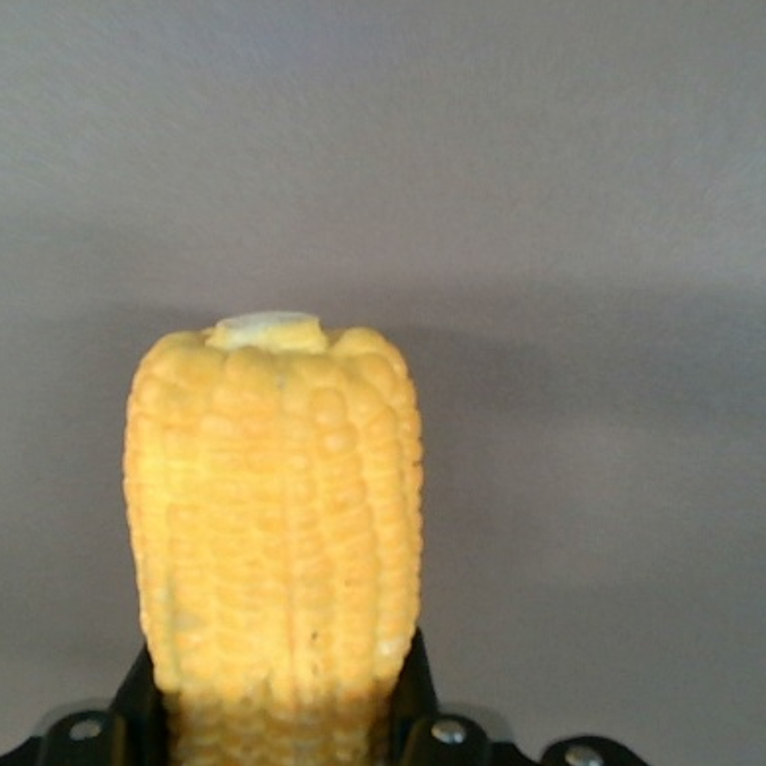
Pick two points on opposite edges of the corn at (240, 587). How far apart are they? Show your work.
Physical size ≈ 4.6 cm
Opposite edges: (138, 587), (418, 587)
Apparent size = 418 - 138 = 280 px
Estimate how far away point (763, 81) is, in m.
0.167
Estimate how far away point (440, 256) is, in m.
0.176
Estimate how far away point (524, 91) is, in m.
0.168
